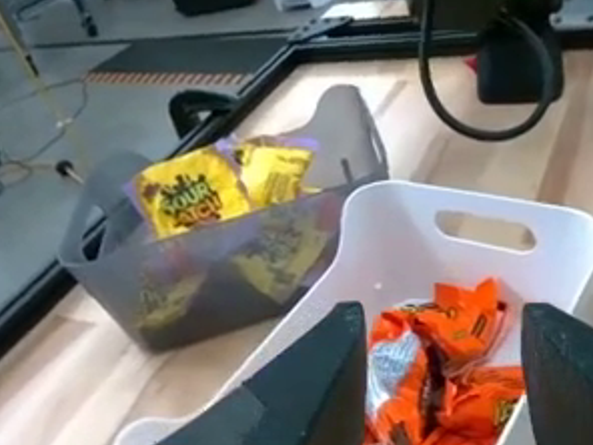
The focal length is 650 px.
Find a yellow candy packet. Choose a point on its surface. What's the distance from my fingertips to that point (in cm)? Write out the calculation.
Where the fingertips would meet: at (446, 329), depth ≈ 11.0 cm
Yellow candy packet: at (187, 191), depth ≈ 41.5 cm
Ahead = object depth - fingertip depth = 41.5 - 11.0 = 30.5 cm
Right of the fingertips ≈ -13.7 cm
Down from the fingertips ≈ -3.5 cm
Total distance = sqrt(ahead^2 + right^2 + down^2) = sqrt(30.5^2 + (-13.7)^2 + (-3.5)^2) = 33.6 cm
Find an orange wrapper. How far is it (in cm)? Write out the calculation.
Position in the image: (485, 393)
Edges: (481, 367), (481, 435)
Size in the image = 435 - 367 = 68 px
Actual size ≈ 2.9 cm
Depth = focal length * actual size / size in the image = 650 * 2.9 / 68 = 27.7 cm
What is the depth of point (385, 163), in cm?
36.6
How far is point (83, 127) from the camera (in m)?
3.098
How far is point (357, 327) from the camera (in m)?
0.094
